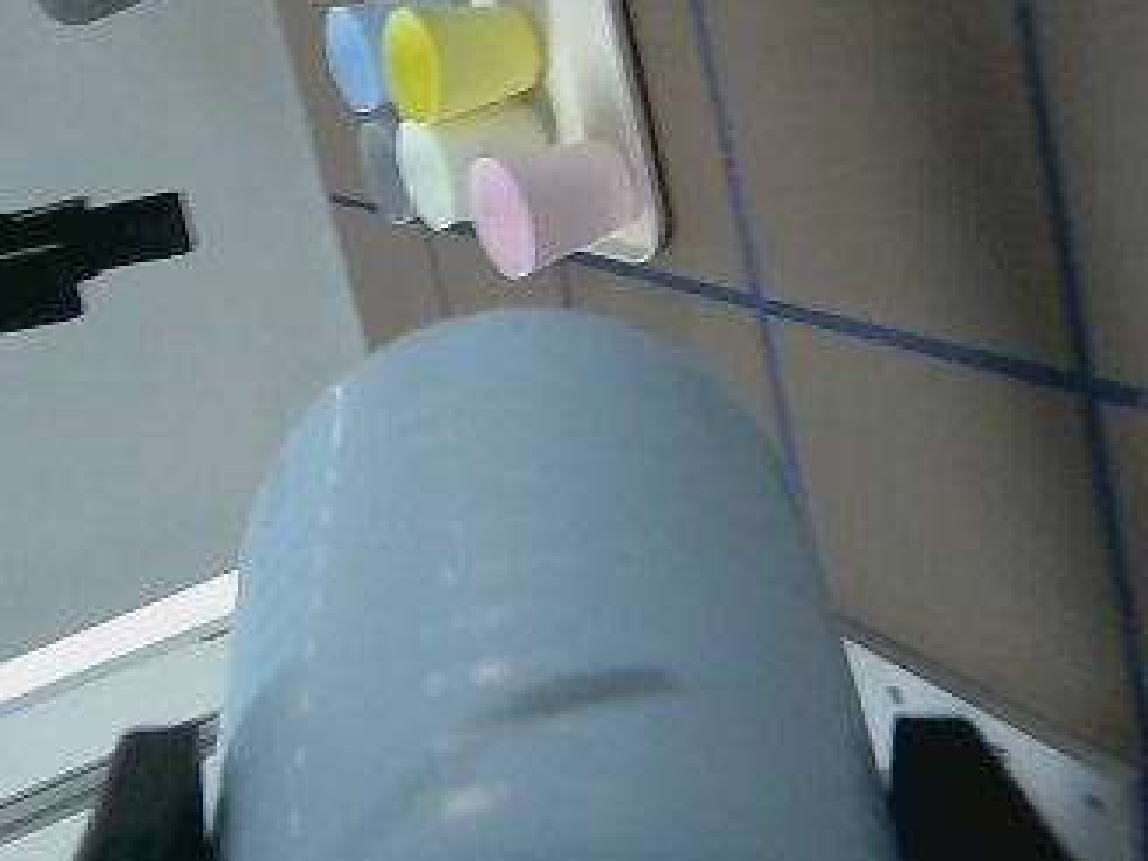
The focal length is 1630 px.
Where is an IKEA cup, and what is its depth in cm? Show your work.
Pixel: (463, 57)
Edges: (383, 68), (540, 57)
Apparent size = √((540 − 383)² + (68 − 57)²) = 157 px
Physical size ≈ 10.5 cm
Distance from the camera = focal length × physical size ÷ apparent size = 1630 × 10.5 ÷ 157 = 109.0 cm
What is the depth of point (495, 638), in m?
0.13
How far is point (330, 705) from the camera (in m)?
0.13
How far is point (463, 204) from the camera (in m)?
1.06
